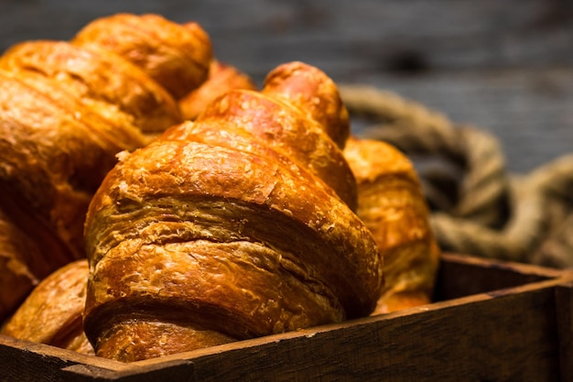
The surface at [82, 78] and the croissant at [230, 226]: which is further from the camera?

The surface at [82, 78]

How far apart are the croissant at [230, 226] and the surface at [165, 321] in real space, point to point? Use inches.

1.2 in

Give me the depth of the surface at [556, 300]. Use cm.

40.9 cm

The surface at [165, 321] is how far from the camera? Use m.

0.344 m

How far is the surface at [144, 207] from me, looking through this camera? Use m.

0.354 m

